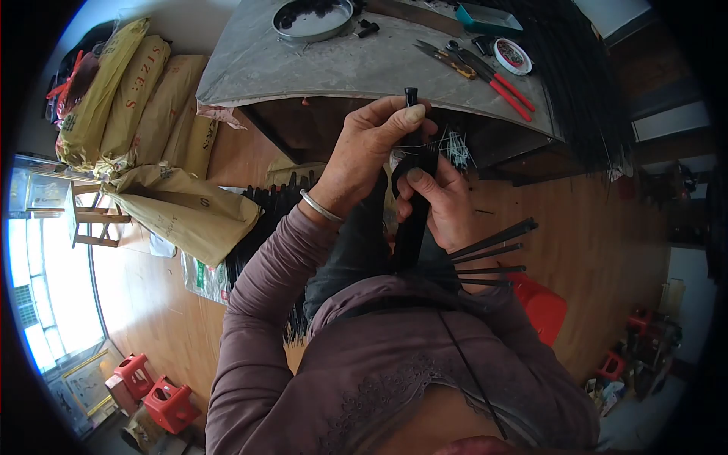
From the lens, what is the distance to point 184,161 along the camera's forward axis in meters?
0.871

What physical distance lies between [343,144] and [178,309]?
165.7cm

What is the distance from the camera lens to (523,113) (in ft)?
1.028

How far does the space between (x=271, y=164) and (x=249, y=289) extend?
0.958 metres

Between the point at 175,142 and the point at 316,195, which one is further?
the point at 175,142

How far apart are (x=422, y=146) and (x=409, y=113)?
0.152 ft

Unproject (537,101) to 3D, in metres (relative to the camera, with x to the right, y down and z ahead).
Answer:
(0.342, -0.250, 0.326)

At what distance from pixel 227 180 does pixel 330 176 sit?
44.87 inches

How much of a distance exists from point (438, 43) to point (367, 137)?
29.6 centimetres

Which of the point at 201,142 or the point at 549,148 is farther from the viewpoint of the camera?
the point at 201,142

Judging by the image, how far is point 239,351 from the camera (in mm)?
186

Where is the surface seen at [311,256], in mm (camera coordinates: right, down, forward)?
(-61, 33, 245)

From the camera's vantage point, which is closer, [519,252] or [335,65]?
[335,65]

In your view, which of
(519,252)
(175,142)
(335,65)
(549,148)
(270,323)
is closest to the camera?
(270,323)

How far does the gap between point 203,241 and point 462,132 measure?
134.2 cm

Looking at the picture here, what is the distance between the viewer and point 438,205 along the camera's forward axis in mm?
244

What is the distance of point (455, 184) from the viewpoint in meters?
0.252

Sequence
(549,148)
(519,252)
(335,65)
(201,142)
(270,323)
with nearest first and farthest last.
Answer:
(270,323) < (335,65) < (549,148) < (201,142) < (519,252)

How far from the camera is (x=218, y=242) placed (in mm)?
823

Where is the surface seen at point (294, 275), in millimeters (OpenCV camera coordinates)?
(-81, 55, 246)

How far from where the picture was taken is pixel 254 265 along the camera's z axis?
24.6 centimetres

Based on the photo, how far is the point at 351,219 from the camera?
46.0cm

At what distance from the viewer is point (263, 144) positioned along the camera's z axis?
1085mm
